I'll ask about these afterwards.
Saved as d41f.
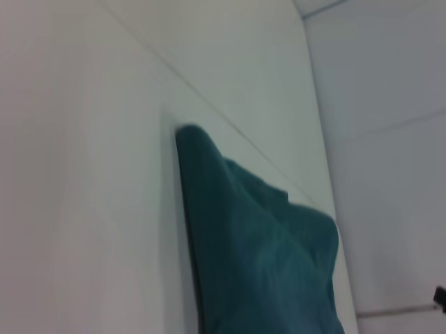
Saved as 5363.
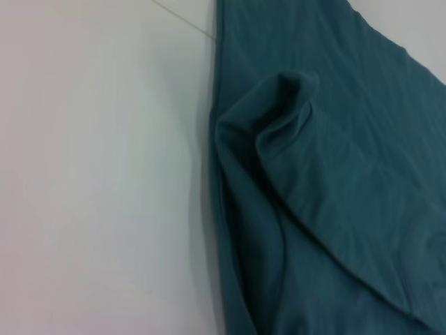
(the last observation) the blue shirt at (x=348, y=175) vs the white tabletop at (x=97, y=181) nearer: white tabletop
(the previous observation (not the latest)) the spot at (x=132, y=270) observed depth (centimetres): 28.8
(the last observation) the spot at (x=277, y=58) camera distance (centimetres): 33.0
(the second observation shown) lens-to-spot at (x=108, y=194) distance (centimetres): 19.6
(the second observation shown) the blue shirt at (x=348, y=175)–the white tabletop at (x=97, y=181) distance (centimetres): 16.1
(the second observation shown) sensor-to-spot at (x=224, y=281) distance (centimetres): 20.9
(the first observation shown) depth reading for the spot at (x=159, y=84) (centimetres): 38.7
